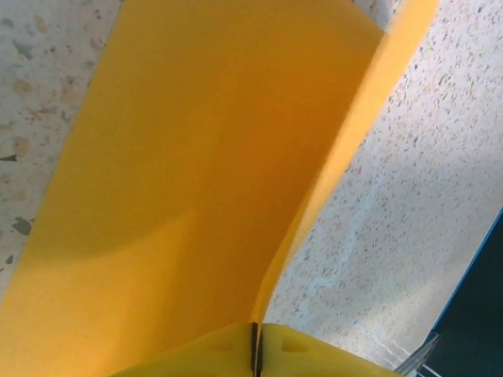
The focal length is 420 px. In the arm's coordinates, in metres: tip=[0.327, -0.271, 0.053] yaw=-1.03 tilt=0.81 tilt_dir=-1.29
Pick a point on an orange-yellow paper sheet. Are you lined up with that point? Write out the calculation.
Orange-yellow paper sheet: at (243, 81)
Going straight down, the gripper lands at: (155, 252)
Error right in the picture: about 0.034 m
Error up in the picture: about 0.040 m
Picture right, in the arm's axes = (cos(yaw), sin(yaw)) = (cos(-1.03), sin(-1.03)) = (0.515, -0.857)
Picture up, in the arm's axes = (-sin(yaw), cos(yaw)) = (0.857, 0.515)
Move = error right * picture right + error up * picture up = 0.034 * (0.515, -0.857) + 0.040 * (0.857, 0.515) = (0.052, -0.009) m
Goal = tip + move = (0.327, -0.271) + (0.052, -0.009) = (0.379, -0.280) m
Distance to move = sqrt(0.052^2 + (-0.009)^2) = 0.053 m
Lined up (within 0.02 m)? 0.053 >= 0.02, so no
